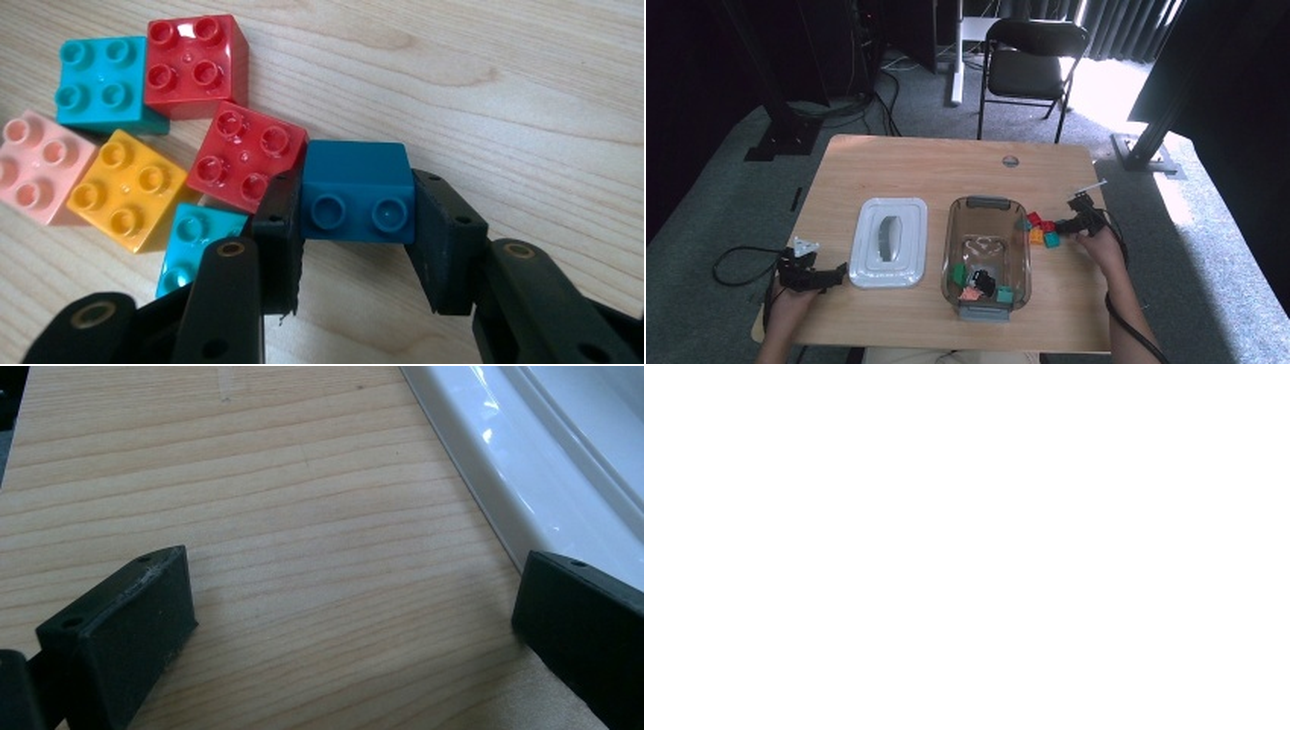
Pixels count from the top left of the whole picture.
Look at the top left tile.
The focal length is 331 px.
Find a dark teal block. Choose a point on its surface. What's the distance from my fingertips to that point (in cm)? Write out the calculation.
Where the fingertips would meet: at (347, 201), depth ≈ 11.2 cm
Dark teal block: at (358, 189), depth ≈ 8.4 cm
Ahead = object depth - fingertip depth = 8.4 - 11.2 = -2.8 cm
Right of the fingertips ≈ 0.0 cm
Down from the fingertips ≈ -0.5 cm
Straight-line distance = √(ahead² + right² + down²) = √((-2.8)² + 0.0² + (-0.5)²) = 2.8 cm
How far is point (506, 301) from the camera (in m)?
0.061
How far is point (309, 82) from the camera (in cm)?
12.9
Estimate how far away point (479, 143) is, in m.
0.120
